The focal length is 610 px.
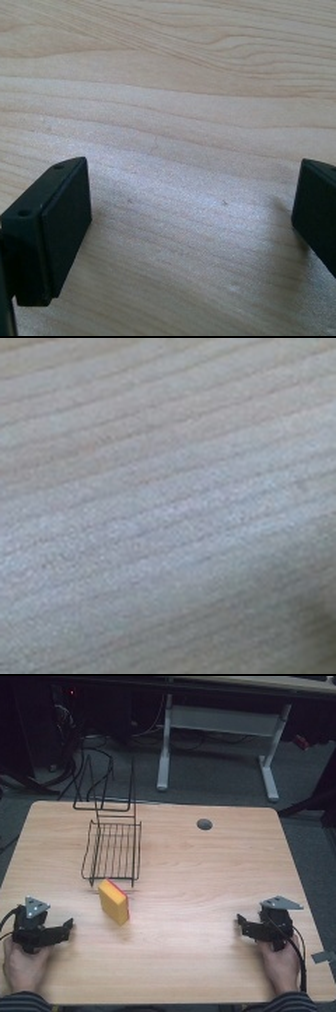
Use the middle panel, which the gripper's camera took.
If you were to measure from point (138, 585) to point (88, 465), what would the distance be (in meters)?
0.026

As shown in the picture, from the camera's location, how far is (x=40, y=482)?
0.113 m

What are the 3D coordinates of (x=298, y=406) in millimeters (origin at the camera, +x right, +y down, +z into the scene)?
(26, -21, 131)

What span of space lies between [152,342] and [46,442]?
35 mm

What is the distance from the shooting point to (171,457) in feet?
0.396

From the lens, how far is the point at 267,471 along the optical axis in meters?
0.123

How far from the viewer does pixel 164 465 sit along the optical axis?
4.70 inches

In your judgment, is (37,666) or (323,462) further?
(323,462)

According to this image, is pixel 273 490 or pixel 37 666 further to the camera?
pixel 273 490

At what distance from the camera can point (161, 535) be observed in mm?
112

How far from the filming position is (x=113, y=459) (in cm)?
11.8

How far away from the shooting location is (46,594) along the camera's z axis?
103 mm

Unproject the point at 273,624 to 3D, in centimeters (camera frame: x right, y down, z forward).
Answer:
(1.7, 2.0, 10.8)

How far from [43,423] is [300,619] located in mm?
60

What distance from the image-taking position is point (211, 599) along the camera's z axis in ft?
0.355

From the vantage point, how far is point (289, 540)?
116 mm

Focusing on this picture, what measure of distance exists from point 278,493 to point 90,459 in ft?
0.119

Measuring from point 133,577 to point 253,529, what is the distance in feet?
0.080

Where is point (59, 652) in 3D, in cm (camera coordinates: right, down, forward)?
(-1.8, 2.4, 9.9)

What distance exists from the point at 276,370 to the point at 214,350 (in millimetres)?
14
